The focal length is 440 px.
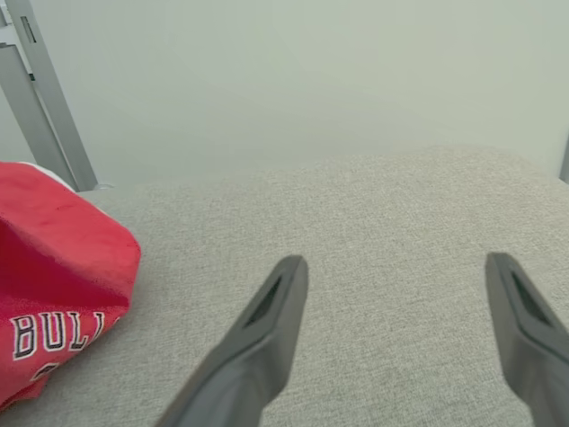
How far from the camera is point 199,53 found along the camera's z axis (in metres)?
0.736

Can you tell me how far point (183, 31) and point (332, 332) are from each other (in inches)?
23.61

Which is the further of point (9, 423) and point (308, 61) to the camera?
point (308, 61)

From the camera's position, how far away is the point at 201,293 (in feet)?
0.989

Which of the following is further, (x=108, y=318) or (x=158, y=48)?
(x=158, y=48)

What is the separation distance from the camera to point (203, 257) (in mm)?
337

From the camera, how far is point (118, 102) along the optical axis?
2.492 feet

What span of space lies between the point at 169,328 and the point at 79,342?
0.048 meters

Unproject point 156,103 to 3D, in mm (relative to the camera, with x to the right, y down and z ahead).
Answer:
(-198, -174, 766)

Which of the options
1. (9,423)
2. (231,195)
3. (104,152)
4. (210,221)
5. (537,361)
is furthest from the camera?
(104,152)

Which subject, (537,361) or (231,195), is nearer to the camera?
(537,361)

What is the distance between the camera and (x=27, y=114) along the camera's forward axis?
0.755m

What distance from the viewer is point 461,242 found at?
319mm

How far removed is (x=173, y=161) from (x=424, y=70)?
47.2 centimetres

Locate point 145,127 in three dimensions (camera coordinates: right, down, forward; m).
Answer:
(-0.220, -0.139, 0.782)

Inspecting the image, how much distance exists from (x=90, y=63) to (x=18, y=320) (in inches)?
23.12

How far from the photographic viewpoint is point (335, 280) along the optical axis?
29.7 centimetres

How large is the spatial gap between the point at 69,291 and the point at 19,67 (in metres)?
0.593

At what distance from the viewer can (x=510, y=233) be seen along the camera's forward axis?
32.4 cm

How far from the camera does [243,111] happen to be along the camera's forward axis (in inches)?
30.89

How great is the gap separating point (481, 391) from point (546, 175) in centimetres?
31.2

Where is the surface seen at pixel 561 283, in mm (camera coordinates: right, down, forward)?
(185, 47, 267)

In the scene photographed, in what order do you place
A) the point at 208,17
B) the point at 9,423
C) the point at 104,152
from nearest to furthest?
the point at 9,423 → the point at 208,17 → the point at 104,152
